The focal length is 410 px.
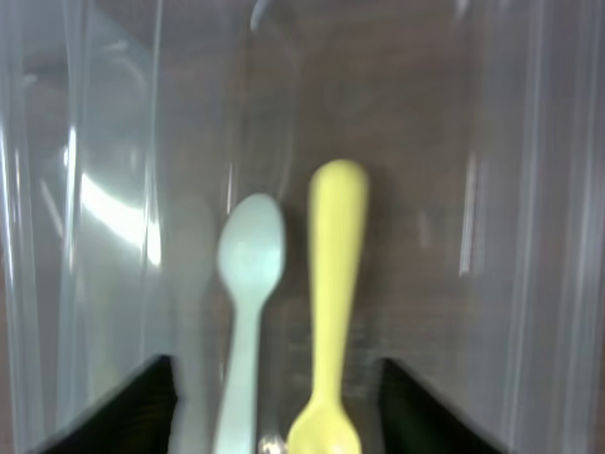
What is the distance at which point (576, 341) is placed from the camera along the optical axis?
176 mm

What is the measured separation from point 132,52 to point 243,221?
0.399 ft

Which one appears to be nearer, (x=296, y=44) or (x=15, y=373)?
(x=296, y=44)

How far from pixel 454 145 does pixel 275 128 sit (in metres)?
0.085

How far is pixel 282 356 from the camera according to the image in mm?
205

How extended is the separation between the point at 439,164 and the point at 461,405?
0.108 m

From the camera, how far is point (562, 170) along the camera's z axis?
0.178 metres

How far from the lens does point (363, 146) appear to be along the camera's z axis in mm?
197

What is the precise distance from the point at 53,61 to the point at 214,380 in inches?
8.45

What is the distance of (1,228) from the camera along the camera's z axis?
0.251m

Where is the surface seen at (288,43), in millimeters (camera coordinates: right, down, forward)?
(-8, -93, 206)

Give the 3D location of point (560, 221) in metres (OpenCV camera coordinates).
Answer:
(0.108, -0.002, 0.178)

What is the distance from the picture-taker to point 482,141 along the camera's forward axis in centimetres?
18.5

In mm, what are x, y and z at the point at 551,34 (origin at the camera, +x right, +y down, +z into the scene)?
(106, -82, 179)

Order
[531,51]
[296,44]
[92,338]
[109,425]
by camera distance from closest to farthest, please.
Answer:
[109,425]
[531,51]
[296,44]
[92,338]

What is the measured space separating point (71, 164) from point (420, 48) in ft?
0.669

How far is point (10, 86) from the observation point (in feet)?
0.822

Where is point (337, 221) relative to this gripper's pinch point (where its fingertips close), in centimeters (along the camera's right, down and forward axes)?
(2.1, -3.7, 8.8)

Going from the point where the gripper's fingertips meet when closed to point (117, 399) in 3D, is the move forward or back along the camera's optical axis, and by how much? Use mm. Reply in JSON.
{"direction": "back", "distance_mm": 26}

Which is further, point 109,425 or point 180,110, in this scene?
point 180,110

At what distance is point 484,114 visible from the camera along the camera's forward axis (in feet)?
0.607

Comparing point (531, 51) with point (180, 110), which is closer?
point (531, 51)

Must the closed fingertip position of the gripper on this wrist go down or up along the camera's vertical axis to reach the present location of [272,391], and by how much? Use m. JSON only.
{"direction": "down", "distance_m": 0.049}

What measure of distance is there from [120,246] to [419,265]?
0.162 metres

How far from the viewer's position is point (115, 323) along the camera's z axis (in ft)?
0.750

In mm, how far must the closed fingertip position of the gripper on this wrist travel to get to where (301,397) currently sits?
118

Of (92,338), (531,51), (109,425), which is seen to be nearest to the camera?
(109,425)
